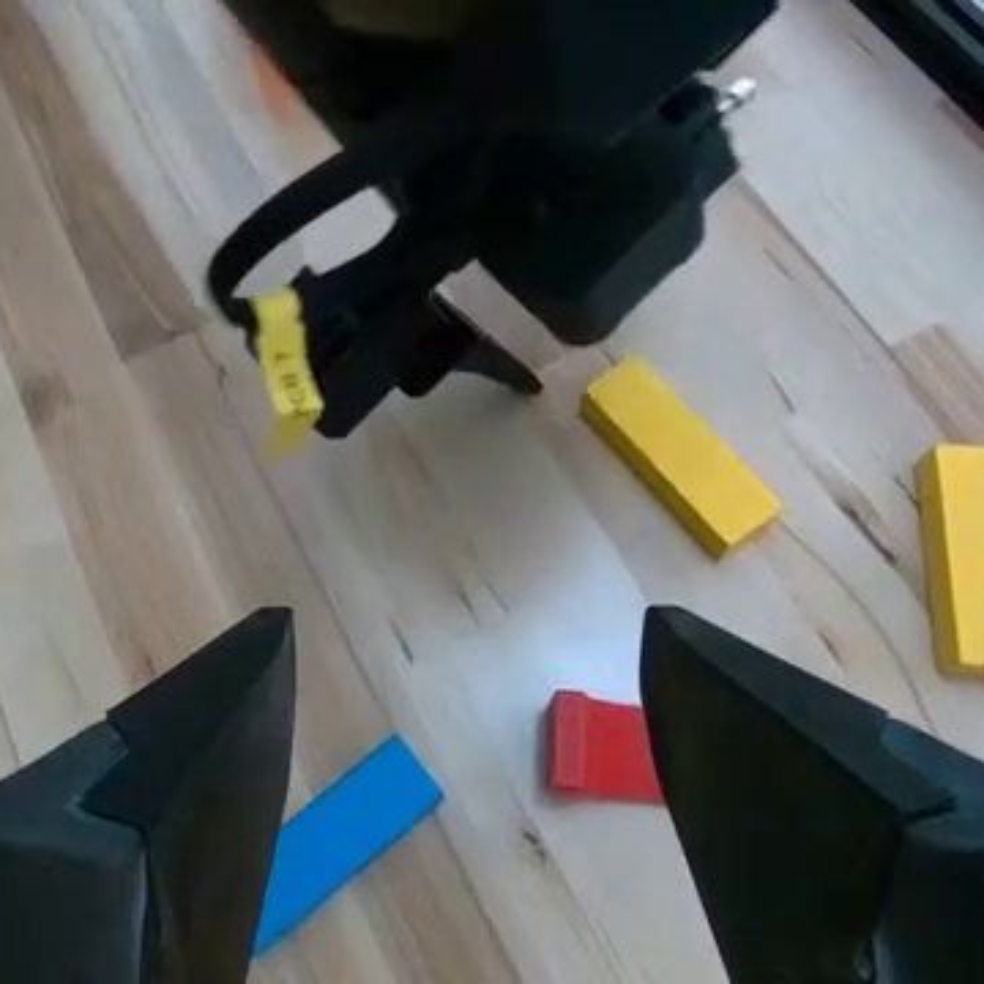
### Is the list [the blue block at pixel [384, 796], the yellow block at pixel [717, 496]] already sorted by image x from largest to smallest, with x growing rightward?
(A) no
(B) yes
(A) no

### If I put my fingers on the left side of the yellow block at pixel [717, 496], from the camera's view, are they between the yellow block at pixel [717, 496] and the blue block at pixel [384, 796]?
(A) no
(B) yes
(B) yes

